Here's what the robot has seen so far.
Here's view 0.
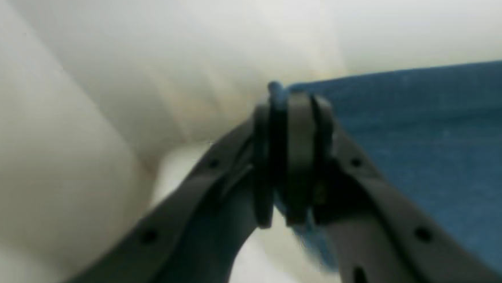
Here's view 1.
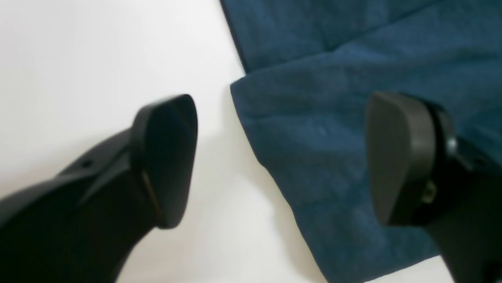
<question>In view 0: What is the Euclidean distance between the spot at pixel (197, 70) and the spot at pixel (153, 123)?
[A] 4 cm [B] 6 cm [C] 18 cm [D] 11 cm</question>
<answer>C</answer>
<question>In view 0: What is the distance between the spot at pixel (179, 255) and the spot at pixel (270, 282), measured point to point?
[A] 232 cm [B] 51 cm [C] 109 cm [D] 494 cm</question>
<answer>B</answer>
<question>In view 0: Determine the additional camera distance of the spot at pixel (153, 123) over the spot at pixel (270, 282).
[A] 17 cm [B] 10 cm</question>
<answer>A</answer>
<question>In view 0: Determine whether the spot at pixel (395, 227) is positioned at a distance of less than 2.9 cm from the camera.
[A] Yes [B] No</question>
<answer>B</answer>
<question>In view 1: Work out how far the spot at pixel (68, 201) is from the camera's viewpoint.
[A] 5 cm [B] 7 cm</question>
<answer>B</answer>
